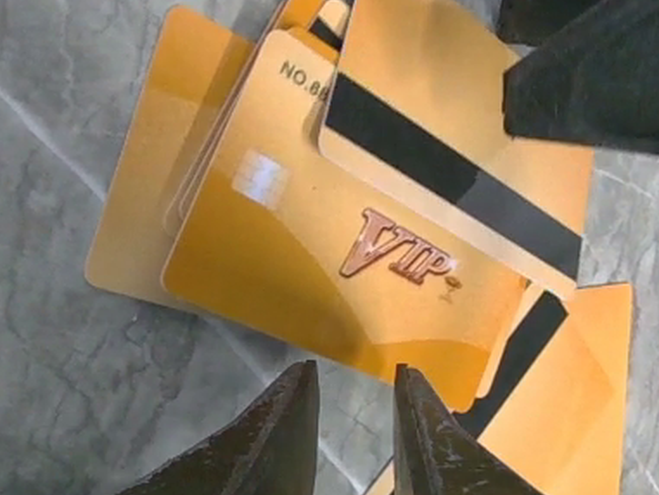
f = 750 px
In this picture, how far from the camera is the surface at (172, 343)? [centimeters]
15
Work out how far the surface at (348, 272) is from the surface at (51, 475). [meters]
0.07
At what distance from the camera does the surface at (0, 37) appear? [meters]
0.13
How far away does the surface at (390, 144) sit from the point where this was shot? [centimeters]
16
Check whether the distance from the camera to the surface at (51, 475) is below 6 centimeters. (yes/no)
No
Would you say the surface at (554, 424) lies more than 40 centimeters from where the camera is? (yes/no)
No
